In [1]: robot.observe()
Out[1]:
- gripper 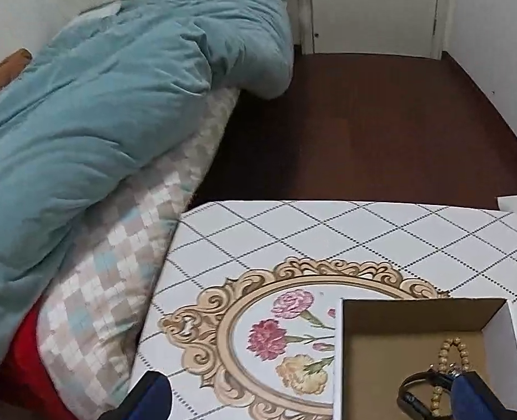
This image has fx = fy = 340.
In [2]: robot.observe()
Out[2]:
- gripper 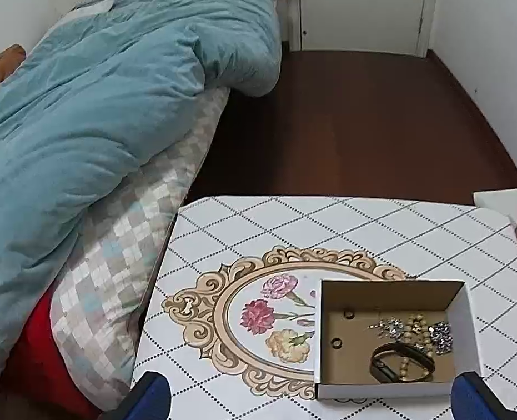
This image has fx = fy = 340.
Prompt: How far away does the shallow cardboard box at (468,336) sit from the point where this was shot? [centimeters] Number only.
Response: 30.4

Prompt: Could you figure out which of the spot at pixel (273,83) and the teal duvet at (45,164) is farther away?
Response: spot at pixel (273,83)

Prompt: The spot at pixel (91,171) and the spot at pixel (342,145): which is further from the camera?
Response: spot at pixel (342,145)

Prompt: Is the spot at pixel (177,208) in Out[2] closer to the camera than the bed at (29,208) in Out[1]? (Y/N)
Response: N

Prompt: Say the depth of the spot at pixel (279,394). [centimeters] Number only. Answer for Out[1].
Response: 30.6

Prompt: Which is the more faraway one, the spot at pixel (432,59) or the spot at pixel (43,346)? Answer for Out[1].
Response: spot at pixel (432,59)

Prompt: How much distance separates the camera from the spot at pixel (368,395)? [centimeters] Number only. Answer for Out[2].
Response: 31.3

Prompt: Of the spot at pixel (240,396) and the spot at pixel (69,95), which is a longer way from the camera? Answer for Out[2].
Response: spot at pixel (69,95)

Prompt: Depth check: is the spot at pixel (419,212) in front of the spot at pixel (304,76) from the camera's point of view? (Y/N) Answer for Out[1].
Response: Y

